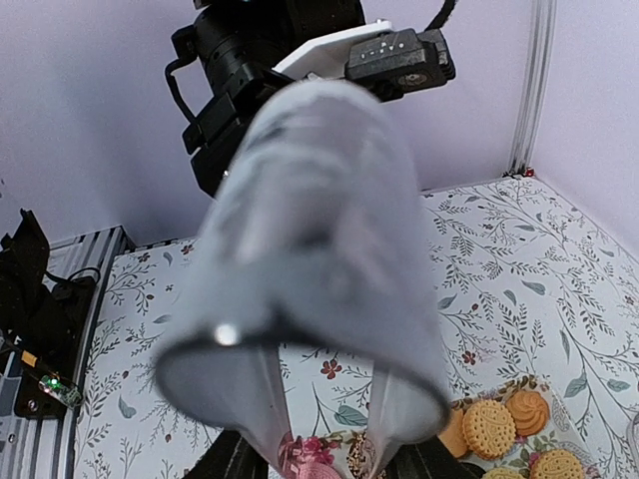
**Question:** Swinging the camera right or left: which one points it more away from the brown cookie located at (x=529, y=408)?
**Answer:** left

**Question:** If the gripper and the brown cookie were listed in the camera's left-to-right order, would the brown cookie come last?
**Answer:** yes

